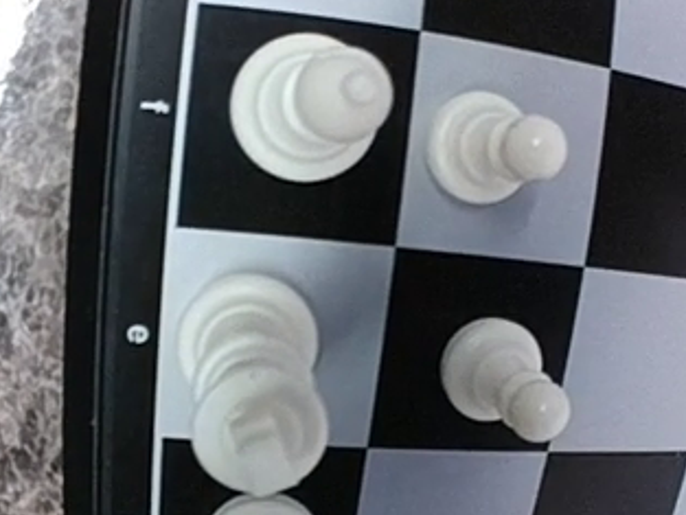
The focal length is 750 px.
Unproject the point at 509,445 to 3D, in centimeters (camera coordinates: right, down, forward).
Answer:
(2.7, 3.0, 11.8)

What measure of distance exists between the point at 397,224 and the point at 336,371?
2.3 centimetres

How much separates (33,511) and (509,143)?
0.10 metres

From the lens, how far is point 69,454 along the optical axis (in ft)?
0.35

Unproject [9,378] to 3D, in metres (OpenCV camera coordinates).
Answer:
(-0.056, 0.020, 0.117)

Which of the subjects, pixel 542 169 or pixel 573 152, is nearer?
pixel 542 169

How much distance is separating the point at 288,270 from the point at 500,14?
49 mm

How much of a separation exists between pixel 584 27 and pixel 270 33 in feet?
0.16

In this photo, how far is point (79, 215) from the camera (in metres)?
0.10

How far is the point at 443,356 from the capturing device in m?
0.11

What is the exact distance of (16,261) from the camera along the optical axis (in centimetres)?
11.4

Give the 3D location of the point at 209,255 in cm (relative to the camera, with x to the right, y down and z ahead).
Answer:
(-1.9, 0.0, 10.3)

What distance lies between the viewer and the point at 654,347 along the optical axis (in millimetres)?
120

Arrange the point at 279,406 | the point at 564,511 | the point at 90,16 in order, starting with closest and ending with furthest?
the point at 279,406, the point at 90,16, the point at 564,511

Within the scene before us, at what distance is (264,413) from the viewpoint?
0.213 feet

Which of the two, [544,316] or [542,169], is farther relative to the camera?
[544,316]

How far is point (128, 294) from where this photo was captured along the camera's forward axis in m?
0.10

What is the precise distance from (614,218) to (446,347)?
0.03 meters

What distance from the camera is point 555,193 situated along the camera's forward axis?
11.2 centimetres

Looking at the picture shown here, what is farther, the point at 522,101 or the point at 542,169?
the point at 522,101

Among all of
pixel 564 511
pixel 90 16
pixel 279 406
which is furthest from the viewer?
pixel 564 511

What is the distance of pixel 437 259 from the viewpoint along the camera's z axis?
110mm

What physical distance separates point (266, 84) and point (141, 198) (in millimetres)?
24
